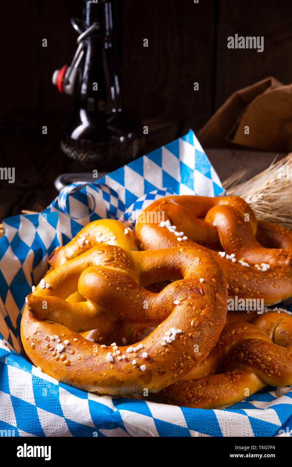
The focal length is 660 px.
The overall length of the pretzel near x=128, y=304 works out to 13.3 cm.
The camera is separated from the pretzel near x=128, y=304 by 42.1 cm.
